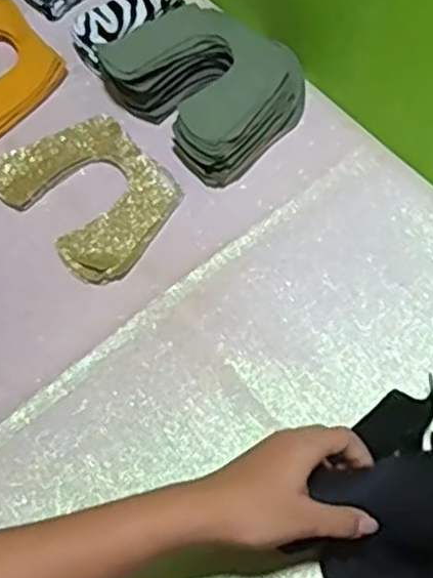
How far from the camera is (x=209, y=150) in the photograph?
666 mm

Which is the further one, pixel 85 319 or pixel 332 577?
pixel 85 319

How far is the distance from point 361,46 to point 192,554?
46.2cm

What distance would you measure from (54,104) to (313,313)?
34.9cm

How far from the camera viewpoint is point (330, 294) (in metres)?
0.670

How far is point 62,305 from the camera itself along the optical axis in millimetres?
661

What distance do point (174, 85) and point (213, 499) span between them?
0.437 metres

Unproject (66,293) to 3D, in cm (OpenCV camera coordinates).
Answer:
(-13.2, 0.3, 66.5)

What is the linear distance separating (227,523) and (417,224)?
37.2 cm

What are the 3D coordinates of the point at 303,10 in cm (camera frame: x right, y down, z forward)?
(8.7, -27.8, 72.6)

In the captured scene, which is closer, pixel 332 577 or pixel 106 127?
pixel 332 577

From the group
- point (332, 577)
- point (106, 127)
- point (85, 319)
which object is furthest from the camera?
point (106, 127)

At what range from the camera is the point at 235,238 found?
696mm

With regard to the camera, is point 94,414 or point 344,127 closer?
point 94,414

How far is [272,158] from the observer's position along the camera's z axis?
745 millimetres

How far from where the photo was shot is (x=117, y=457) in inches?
23.66

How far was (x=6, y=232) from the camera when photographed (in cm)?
69.7

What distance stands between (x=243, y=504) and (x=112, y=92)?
0.477 m

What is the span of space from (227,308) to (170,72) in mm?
243

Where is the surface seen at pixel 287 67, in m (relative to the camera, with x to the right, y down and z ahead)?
(0.070, -0.219, 0.722)

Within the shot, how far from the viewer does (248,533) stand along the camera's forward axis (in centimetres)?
44.9

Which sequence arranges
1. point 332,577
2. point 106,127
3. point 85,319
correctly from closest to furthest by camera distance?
point 332,577, point 85,319, point 106,127

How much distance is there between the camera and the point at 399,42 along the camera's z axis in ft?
2.117
